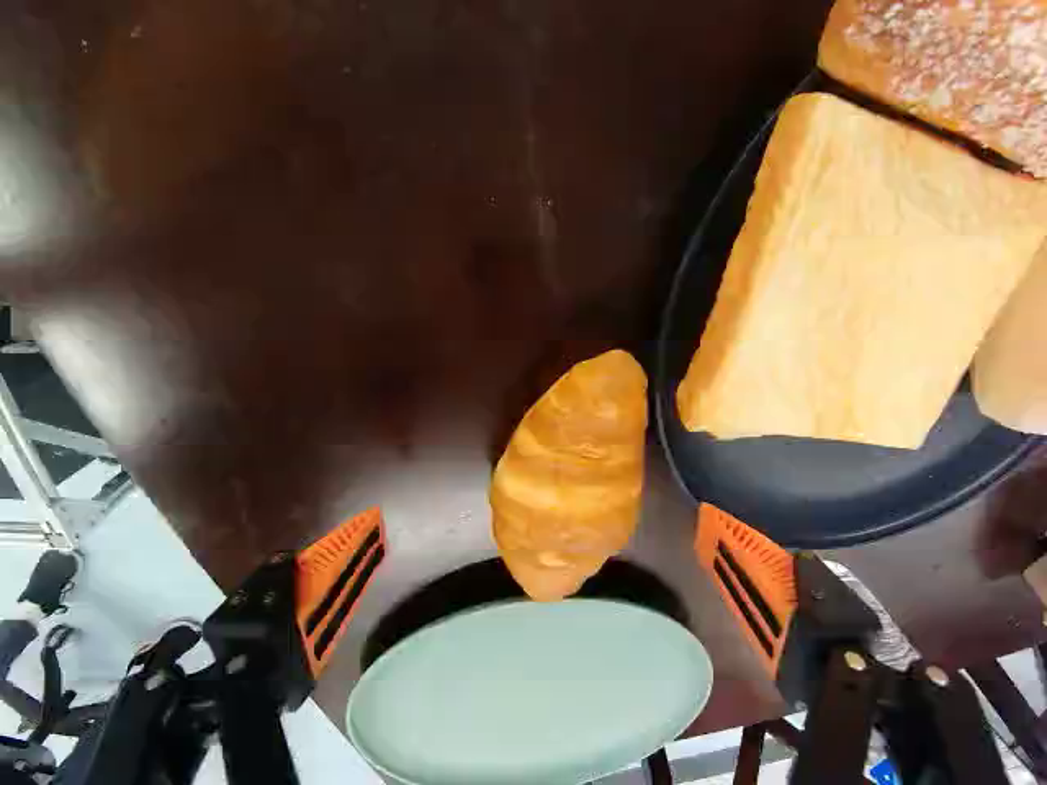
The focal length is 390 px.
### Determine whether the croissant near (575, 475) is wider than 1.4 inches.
yes

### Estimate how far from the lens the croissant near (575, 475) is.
6.2 inches

